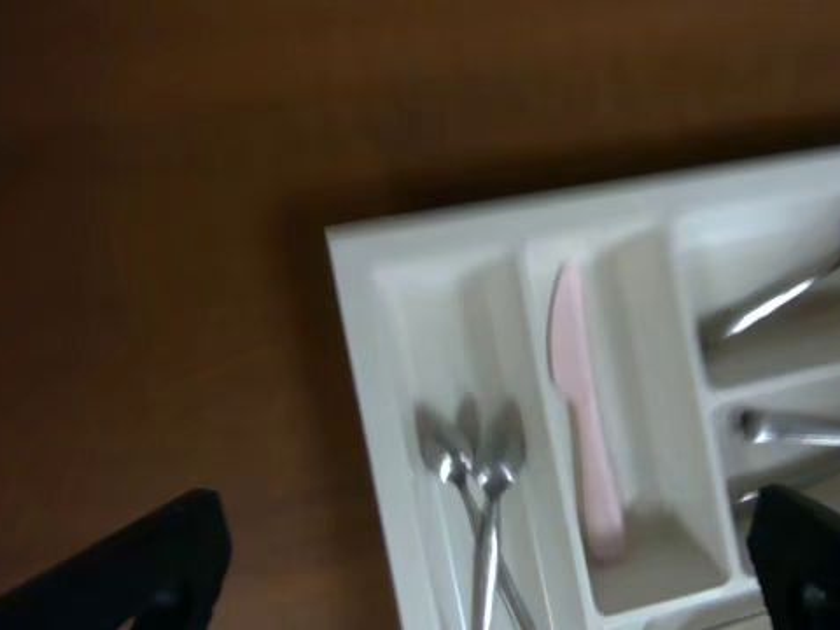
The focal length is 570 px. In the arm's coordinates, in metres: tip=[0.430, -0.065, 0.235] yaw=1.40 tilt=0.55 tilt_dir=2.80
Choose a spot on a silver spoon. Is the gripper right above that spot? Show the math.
Silver spoon: pixel (443, 443)
Spot straight below the gripper: (448, 407)
Offset right in the image ≈ -0.003 m
Offset up in the image ≈ -0.021 m
Image right, in the arm's axes = (cos(yaw), sin(yaw)) = (cos(1.40), sin(1.40)) = (0.170, 0.985)
Image up, in the arm's axes = (-sin(yaw), cos(yaw)) = (-0.985, 0.170)
Move = offset right * image right + offset up * image up = -0.003 * (0.170, 0.985) + (-0.021) * (-0.985, 0.170) = (0.020, -0.007) m
New position = tip + move = (0.430, -0.065) + (0.020, -0.007) = (0.450, -0.072) m
Distance to move = sqrt(0.020^2 + (-0.007)^2) = 0.021 m
Lined up (within 0.02 m)? 0.021 >= 0.02, so no
